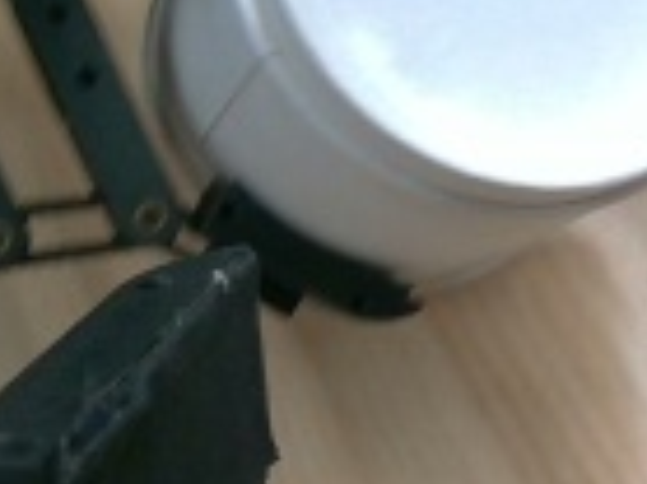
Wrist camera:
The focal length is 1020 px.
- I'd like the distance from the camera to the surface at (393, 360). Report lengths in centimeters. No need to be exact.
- Looks like 23 centimetres.
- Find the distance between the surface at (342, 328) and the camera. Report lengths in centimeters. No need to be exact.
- Roughly 24 centimetres.
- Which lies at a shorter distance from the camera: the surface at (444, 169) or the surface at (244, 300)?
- The surface at (244, 300), by the look of it.
